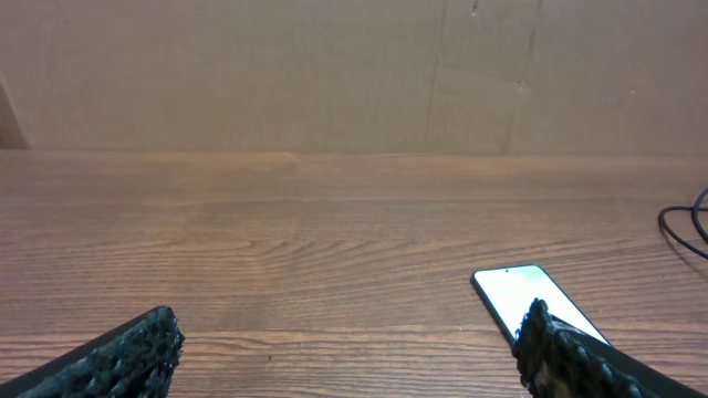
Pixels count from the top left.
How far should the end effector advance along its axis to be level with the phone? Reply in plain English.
The gripper's remaining advance to be level with the phone is 19.7 cm.

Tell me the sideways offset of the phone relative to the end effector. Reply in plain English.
With respect to the gripper tips, the lateral displacement of the phone is 14.4 cm to the right.

